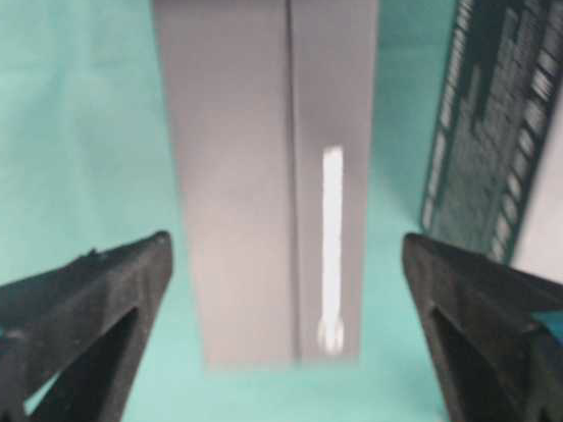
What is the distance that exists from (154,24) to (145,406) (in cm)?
25.2

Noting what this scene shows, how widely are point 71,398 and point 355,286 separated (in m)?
0.100

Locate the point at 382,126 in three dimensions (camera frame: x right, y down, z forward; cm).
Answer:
(4.2, -3.5, 27.2)

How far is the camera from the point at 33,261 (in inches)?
11.50

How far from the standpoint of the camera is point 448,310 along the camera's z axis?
134 mm

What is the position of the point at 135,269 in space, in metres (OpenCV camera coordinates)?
(-0.032, 0.013, 0.142)

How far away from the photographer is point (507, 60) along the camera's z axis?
205 mm

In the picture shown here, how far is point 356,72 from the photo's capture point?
0.539 feet

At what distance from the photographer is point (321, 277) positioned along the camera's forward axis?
200 mm

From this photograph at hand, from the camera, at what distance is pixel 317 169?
0.179 m

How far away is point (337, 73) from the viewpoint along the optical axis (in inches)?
6.46

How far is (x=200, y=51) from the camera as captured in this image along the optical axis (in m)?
0.160

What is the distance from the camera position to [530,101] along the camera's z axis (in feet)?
0.632

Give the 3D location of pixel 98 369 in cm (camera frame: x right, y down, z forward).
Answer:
(-3.8, 3.3, 13.4)

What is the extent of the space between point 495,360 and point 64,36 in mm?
194

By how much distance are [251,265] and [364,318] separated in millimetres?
150

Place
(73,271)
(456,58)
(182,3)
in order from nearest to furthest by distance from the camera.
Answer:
(73,271) → (182,3) → (456,58)

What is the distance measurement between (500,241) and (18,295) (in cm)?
15.7

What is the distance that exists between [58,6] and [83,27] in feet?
0.035

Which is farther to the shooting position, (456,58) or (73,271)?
(456,58)

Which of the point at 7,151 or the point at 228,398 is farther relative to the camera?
the point at 228,398

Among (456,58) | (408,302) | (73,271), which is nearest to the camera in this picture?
(73,271)

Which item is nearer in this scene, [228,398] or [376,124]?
[376,124]
